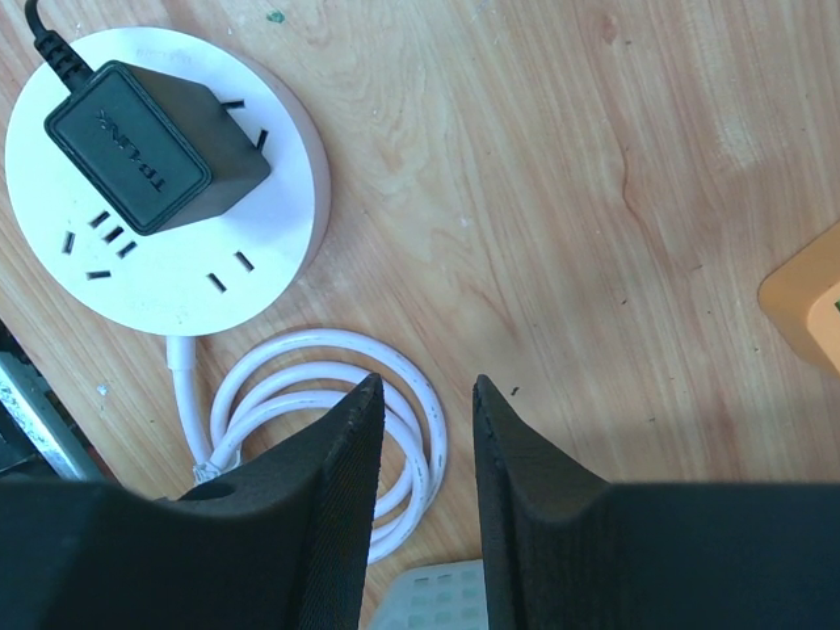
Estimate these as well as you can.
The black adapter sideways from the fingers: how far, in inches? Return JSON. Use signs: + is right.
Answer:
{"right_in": -2.6}
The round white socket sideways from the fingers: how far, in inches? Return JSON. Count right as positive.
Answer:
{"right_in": -3.4}
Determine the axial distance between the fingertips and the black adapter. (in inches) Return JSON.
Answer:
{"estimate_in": 1.4}
